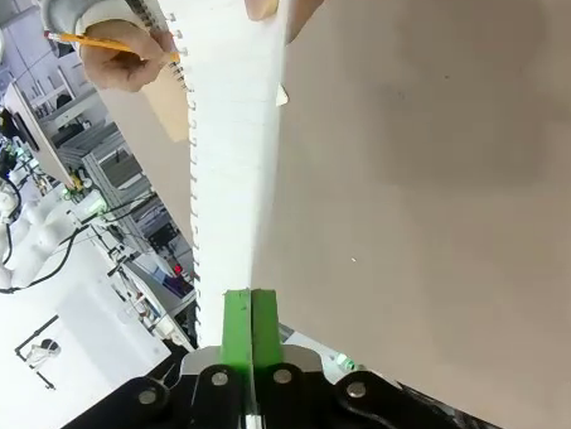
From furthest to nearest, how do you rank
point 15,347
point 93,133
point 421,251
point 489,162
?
point 93,133 > point 15,347 > point 421,251 > point 489,162

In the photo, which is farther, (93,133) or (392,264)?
(93,133)

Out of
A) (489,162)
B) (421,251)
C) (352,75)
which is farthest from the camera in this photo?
(421,251)

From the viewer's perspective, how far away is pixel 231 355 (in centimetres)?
11.8

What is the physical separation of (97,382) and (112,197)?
104.5cm

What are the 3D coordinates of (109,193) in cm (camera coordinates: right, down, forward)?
(-87.3, -10.2, 216.0)

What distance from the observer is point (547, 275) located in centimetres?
26.0

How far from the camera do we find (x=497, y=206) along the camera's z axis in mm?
262

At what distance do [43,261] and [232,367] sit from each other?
248.6cm

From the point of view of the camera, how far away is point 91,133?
254.1 centimetres

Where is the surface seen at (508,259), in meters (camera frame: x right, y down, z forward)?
(0.148, 0.030, 0.280)

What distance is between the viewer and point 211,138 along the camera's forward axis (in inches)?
7.85

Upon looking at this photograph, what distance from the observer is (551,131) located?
20.4 centimetres

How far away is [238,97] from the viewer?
0.604ft

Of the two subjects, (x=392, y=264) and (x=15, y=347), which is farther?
(x=15, y=347)

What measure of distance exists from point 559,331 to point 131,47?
1.359ft

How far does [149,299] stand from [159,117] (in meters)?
2.00

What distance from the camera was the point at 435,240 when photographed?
0.33 metres

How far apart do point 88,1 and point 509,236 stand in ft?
1.35

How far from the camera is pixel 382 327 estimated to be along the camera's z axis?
481 millimetres

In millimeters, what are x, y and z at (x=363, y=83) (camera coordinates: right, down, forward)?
(50, -84, 286)

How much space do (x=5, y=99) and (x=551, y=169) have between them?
8.755ft

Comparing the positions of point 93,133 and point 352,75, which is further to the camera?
point 93,133
